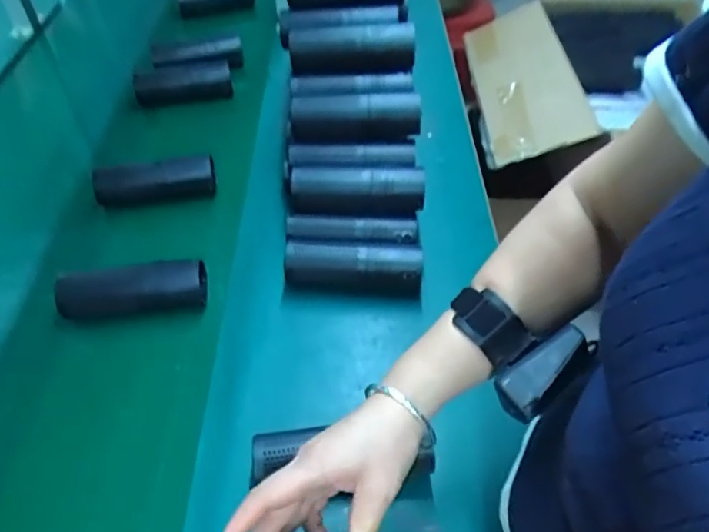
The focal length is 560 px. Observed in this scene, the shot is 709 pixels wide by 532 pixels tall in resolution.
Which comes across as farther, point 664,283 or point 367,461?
point 367,461

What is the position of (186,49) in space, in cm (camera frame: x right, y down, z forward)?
(-32.8, -42.3, 108.8)

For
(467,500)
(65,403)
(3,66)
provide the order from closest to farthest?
(467,500) → (65,403) → (3,66)

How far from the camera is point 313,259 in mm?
666

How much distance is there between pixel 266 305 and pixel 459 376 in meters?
0.344

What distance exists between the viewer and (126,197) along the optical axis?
803mm

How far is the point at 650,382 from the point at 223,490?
0.494 meters

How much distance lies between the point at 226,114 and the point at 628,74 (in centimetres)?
94.4

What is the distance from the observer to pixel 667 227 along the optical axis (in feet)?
0.746

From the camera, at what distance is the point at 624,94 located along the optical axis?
1285mm

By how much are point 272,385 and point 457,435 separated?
20.8cm

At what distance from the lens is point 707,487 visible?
0.181 metres

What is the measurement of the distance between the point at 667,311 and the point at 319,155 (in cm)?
54.4

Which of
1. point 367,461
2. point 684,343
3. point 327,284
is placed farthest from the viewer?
point 327,284

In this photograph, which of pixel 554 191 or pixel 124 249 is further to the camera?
pixel 124 249

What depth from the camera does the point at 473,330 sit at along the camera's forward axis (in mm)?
387

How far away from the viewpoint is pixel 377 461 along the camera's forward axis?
354 mm

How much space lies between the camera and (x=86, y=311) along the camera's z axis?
638mm

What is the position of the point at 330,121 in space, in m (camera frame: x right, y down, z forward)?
(-0.032, -0.189, 0.727)

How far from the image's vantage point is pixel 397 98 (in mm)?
713

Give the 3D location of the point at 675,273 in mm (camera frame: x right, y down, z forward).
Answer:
(124, 3, 215)

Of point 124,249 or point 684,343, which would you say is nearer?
point 684,343

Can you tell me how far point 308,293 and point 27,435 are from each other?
1.096 feet
